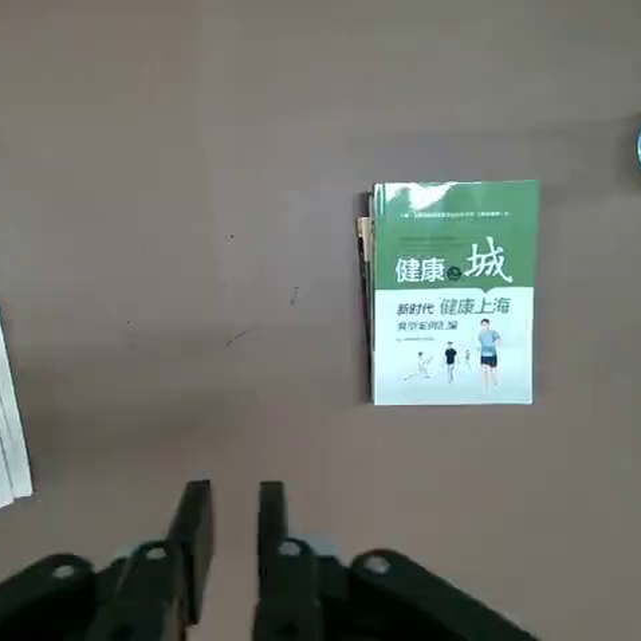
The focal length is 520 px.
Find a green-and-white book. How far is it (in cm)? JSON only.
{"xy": [455, 294], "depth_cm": 55.7}
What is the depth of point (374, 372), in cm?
57.3
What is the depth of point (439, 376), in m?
0.569
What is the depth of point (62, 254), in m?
0.594
